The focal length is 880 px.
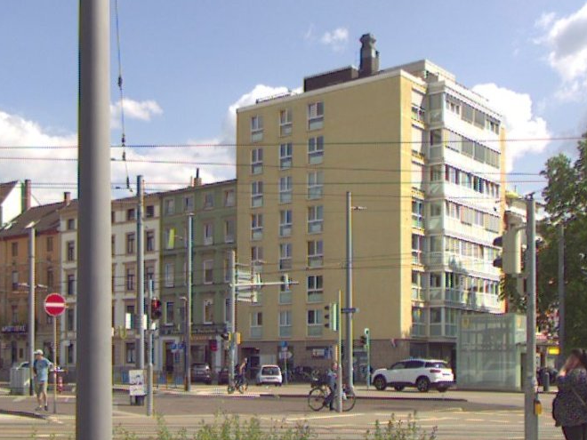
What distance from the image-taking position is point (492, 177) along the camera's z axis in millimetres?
80637

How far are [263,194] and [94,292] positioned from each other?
6912cm

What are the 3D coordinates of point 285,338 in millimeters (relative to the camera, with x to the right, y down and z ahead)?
(-667, 9362, 72564)

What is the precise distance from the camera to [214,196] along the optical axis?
7860cm

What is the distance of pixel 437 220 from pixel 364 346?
11.2 meters

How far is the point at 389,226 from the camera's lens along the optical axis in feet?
224

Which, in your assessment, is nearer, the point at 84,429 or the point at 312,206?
the point at 84,429

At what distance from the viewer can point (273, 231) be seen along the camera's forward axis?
74.5 metres

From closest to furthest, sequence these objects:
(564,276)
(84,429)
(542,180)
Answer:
(84,429)
(564,276)
(542,180)

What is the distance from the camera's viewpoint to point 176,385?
44.7m

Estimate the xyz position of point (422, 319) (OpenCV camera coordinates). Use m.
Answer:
(10.00, 7.63, 70.93)

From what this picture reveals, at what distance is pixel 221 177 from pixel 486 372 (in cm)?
3461

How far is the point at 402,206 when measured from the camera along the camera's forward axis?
69431 mm

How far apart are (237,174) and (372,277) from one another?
16159 millimetres

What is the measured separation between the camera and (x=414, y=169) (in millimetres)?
71791

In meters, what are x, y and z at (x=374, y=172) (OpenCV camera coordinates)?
(6.03, -3.35, 69.74)

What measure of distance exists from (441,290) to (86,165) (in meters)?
65.9

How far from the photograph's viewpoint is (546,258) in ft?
222

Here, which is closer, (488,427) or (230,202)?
(488,427)

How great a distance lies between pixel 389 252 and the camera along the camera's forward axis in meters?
68.2

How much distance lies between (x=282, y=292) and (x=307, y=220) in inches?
242

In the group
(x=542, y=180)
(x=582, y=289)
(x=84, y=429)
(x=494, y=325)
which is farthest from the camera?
(x=542, y=180)

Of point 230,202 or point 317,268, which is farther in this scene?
point 230,202
